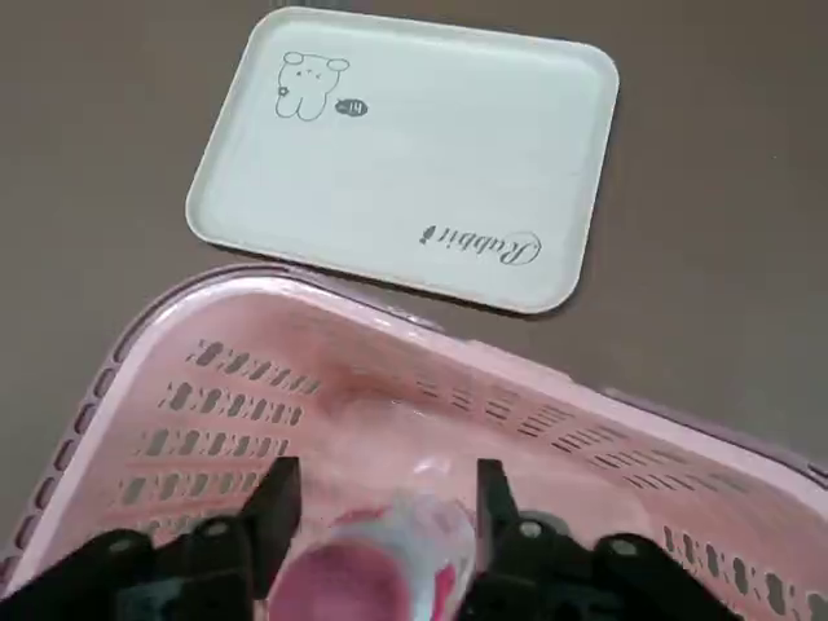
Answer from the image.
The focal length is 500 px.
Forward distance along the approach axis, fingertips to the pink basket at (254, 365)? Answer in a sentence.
The forward distance from the fingertips along the gripper's pointing direction to the pink basket is 10.2 cm.
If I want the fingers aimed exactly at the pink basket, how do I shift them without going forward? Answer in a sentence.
Lining the jaws up with the pink basket requires a translation of 7.6 cm left and 1.3 cm up.
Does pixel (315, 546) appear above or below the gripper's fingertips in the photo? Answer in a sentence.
Pixel (315, 546) appears below the gripper's fingertips in the photo.
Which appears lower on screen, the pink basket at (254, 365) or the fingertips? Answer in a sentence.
The fingertips are lower in the image.
